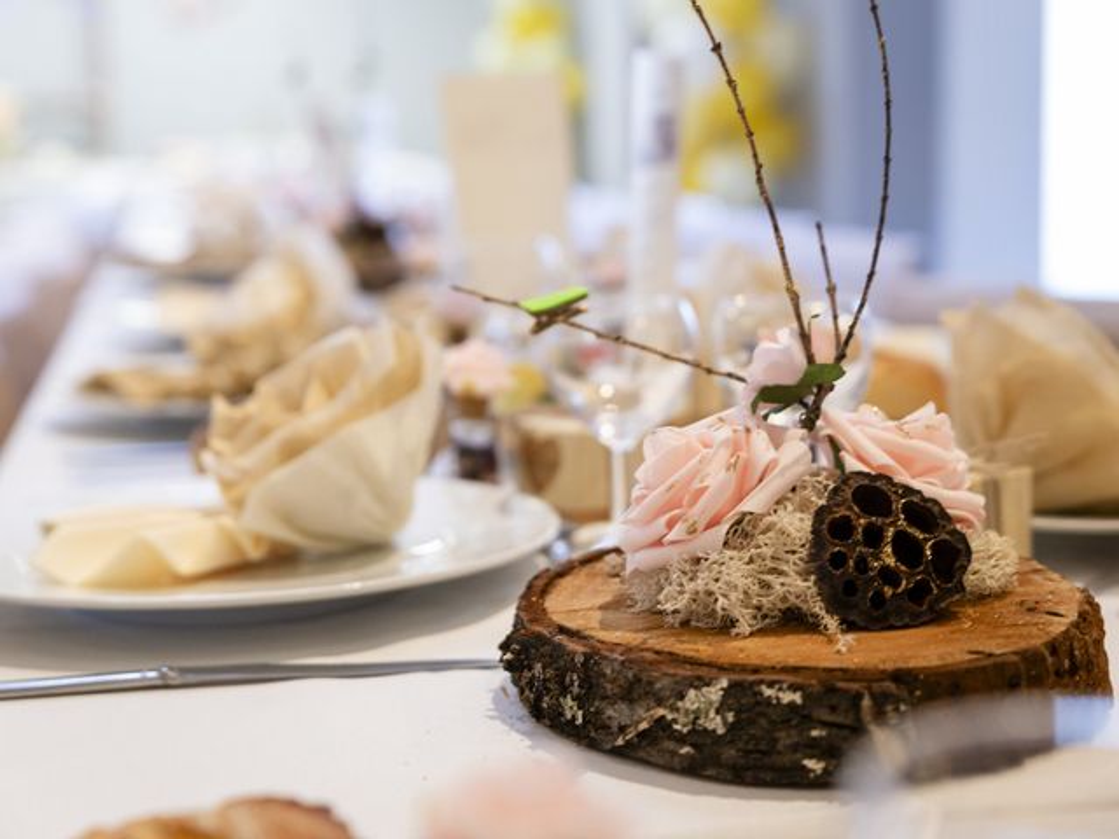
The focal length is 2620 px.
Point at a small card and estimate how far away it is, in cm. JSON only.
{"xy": [507, 175], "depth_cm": 275.7}
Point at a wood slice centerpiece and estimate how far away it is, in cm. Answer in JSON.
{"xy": [780, 673], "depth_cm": 117.3}
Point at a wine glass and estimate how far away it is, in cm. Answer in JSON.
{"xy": [623, 373], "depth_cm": 162.1}
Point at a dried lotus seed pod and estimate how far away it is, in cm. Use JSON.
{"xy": [885, 553], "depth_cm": 124.3}
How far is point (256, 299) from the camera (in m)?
2.56
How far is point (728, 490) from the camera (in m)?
1.27
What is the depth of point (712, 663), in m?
1.19
